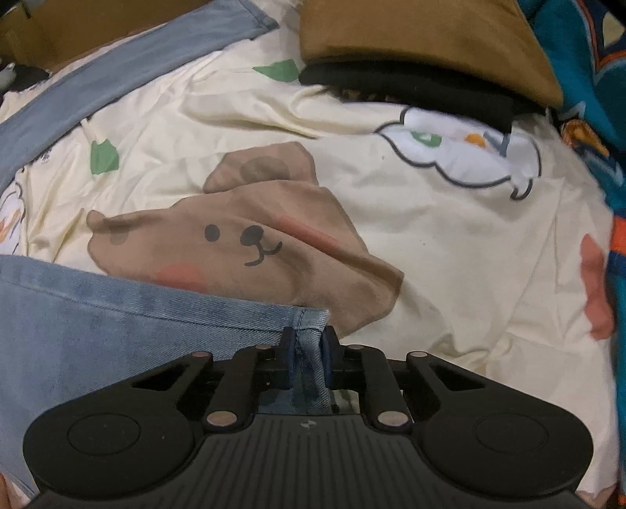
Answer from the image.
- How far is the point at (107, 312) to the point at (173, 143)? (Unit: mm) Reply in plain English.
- Best guess: 157 millimeters.
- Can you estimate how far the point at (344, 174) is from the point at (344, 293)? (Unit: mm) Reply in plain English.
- Just about 82 millimeters.
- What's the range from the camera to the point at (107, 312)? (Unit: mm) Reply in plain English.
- The camera is 151 millimeters from the point at (107, 312).
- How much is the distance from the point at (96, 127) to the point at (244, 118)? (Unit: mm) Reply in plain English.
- Approximately 191 millimeters.
